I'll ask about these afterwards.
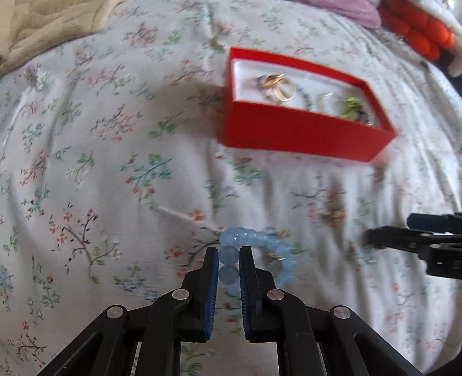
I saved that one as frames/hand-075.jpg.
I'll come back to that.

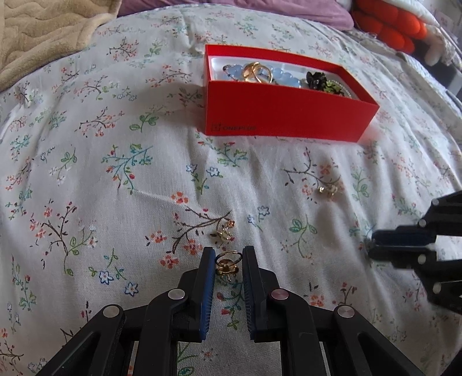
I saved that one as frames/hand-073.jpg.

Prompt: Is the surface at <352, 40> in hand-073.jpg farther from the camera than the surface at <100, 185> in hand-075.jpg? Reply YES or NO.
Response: YES

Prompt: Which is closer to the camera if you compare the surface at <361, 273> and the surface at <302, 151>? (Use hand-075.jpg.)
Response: surface at <361, 273>

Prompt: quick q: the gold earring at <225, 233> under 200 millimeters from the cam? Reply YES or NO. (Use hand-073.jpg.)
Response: YES

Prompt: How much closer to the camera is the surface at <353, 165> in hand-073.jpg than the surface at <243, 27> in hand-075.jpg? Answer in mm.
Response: 81

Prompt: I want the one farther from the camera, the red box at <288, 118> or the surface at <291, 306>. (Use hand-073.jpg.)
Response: red box at <288, 118>

